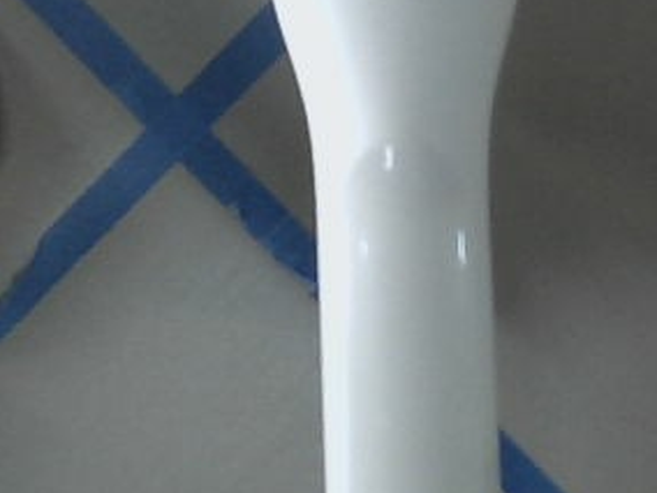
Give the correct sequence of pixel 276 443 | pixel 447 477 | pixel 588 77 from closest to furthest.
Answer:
pixel 447 477
pixel 588 77
pixel 276 443

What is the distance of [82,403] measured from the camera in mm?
248

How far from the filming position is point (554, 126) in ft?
0.746

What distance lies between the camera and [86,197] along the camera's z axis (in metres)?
0.239

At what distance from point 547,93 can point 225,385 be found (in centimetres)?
9.6

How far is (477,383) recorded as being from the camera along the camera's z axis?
0.140 m

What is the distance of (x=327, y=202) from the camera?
0.472 feet

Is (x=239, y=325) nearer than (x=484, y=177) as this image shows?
No

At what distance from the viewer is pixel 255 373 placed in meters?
0.243

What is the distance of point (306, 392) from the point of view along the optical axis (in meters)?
0.243

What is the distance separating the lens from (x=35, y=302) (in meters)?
0.245

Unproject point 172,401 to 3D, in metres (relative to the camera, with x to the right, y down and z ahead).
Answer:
(-0.036, 0.036, 0.246)

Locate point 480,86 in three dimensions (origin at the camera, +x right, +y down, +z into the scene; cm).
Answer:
(2.0, -2.1, 14.1)

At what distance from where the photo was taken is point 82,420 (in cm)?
24.8

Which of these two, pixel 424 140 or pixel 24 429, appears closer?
pixel 424 140

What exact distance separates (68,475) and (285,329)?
0.208 feet

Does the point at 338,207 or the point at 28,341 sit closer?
the point at 338,207

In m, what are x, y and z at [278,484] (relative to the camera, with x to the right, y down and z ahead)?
(-0.012, 0.055, 0.247)

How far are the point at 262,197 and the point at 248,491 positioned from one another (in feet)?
0.228

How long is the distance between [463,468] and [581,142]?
4.29 inches

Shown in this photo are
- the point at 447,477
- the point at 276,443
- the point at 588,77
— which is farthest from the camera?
the point at 276,443

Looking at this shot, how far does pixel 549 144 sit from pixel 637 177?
0.066 ft
